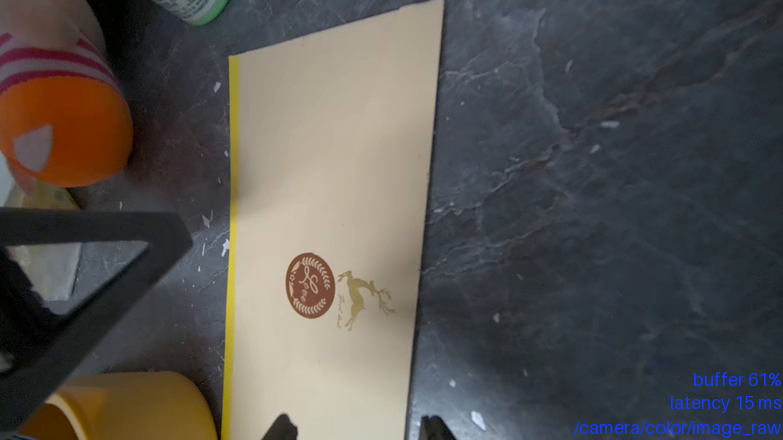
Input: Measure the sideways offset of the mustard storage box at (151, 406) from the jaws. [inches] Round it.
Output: Estimate: 5 in left.
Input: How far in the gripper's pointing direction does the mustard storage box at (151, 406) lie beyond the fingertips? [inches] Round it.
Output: Close to 2 in.
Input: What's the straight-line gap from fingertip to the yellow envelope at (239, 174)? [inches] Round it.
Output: About 6 in.
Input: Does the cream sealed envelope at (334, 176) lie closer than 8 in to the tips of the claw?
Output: Yes.
